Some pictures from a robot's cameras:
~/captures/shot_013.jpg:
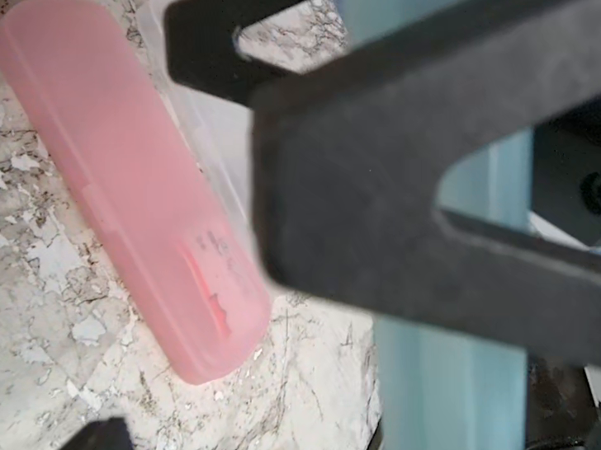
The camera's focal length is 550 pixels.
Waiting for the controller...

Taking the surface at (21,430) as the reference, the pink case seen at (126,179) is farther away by 5.4 centimeters.
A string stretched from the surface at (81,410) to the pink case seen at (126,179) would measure 10.5 centimeters.
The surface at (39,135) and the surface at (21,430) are 13.0 centimeters apart.
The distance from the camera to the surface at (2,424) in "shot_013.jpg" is 25.0 centimeters.
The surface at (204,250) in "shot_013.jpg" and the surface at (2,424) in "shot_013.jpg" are 12.0 centimeters apart.
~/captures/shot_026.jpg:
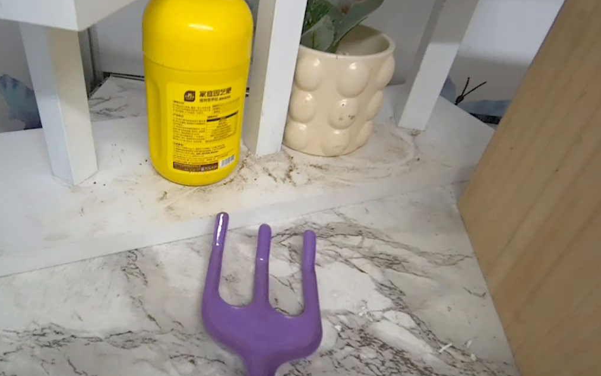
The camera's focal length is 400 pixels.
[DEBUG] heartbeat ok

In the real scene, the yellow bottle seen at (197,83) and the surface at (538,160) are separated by 20.6 centimeters, point to point.
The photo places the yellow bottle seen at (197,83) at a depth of 24.5 centimeters.
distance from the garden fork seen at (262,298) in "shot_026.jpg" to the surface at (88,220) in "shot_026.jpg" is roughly 12.8 centimeters
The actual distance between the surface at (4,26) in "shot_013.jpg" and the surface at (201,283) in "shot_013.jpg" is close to 16.0 centimeters.
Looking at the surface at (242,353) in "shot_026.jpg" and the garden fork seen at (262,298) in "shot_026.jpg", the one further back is the garden fork seen at (262,298) in "shot_026.jpg".
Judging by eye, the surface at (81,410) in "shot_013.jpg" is 27.7 centimeters from the camera.
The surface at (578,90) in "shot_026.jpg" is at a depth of 25.8 centimeters.
